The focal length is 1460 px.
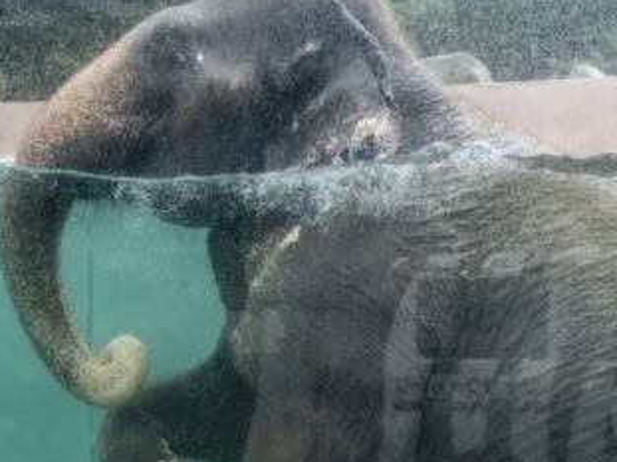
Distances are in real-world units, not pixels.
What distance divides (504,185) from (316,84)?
76 centimetres

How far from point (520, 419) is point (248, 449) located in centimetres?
88

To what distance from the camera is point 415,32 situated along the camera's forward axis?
470 centimetres

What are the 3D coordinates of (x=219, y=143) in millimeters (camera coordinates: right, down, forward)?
(-300, -293, 4977)

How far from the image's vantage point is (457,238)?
4.65 m

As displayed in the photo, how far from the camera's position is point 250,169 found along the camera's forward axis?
16.2ft

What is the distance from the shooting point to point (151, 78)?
16.4 feet

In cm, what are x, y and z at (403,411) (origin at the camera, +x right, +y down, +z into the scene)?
(30, 57, 459)

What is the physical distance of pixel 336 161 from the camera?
15.9 feet

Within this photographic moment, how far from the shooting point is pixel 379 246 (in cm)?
467

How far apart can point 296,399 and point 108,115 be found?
3.87 feet

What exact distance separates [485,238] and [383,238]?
32 centimetres

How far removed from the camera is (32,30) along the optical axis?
16.8 ft

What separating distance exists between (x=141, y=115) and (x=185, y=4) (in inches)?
15.7

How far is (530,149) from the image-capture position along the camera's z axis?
4566mm

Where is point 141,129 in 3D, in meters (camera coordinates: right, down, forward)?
(-0.56, -0.34, 5.02)

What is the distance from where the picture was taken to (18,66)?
5151mm

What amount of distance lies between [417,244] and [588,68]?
77 centimetres
